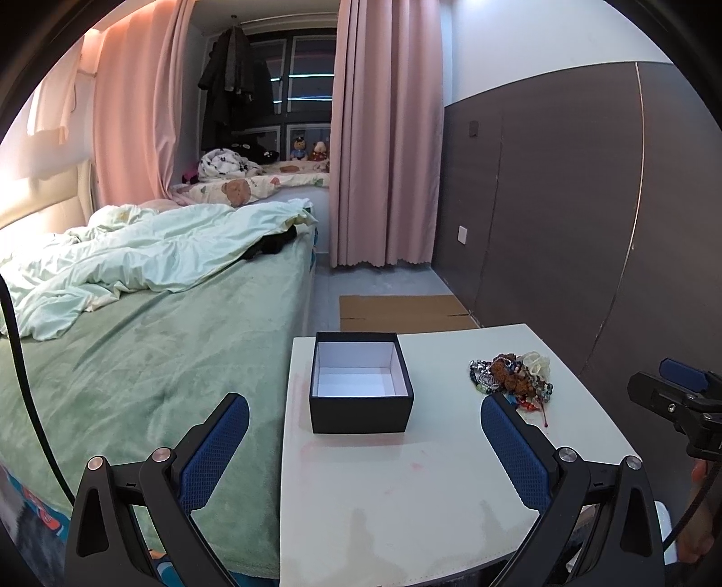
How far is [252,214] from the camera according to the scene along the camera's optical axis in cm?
83.0

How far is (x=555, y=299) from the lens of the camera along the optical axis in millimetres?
782

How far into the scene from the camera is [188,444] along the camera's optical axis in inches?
2.65

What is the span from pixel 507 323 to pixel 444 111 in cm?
145.3

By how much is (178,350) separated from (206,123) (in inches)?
85.06

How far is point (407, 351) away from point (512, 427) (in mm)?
345

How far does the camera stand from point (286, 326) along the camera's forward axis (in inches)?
19.26

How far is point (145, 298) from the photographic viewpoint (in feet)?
1.761

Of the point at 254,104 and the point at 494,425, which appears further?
the point at 254,104

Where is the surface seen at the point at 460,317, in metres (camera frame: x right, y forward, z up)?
(0.514, 1.400, -0.015)

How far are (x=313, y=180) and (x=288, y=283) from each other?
4.189ft

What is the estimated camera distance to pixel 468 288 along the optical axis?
1440mm

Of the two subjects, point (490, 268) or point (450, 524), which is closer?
point (450, 524)

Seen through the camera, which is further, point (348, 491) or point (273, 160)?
point (273, 160)

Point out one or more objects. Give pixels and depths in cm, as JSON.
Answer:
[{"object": "black box", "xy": [361, 384], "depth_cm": 35.6}]

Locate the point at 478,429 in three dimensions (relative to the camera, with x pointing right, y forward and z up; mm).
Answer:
(138, 293, -138)

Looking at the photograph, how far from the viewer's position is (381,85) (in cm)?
124.1

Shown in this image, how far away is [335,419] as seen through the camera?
10.75 inches
